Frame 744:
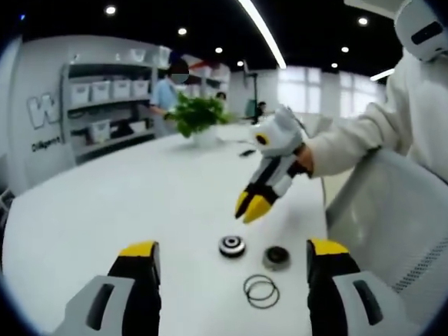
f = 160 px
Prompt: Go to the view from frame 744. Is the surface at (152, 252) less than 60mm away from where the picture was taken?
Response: no

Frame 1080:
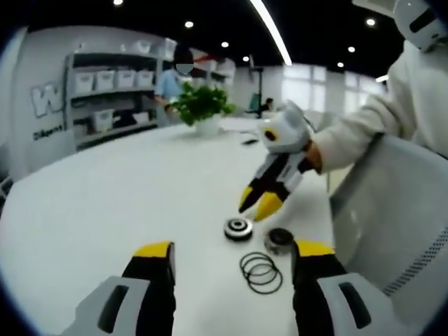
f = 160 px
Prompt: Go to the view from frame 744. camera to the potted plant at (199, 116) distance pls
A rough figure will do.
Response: 828mm

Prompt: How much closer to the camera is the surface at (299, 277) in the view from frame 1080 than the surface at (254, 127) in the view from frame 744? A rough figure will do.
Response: 200mm

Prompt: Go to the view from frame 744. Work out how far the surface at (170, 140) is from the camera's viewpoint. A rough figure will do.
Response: 1213mm

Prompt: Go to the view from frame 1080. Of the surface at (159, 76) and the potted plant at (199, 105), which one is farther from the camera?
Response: the surface at (159, 76)

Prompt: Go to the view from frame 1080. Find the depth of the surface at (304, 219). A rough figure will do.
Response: 258mm

